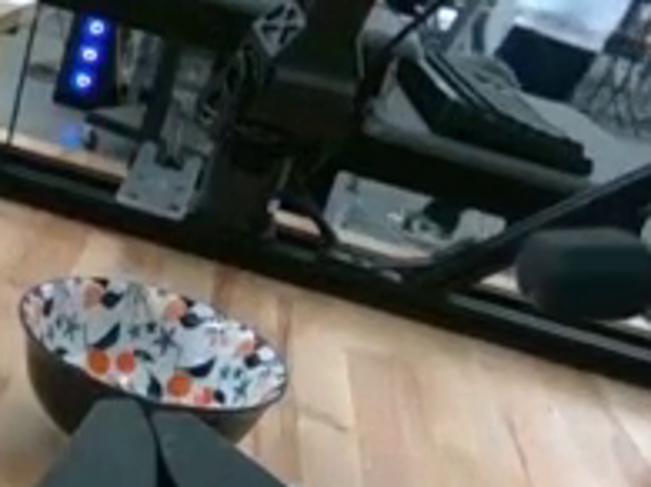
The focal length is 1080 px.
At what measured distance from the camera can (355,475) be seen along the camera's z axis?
0.680 meters

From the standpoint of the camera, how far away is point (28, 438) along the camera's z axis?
0.574 m

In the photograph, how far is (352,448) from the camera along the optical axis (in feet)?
2.336

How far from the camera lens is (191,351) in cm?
51.7
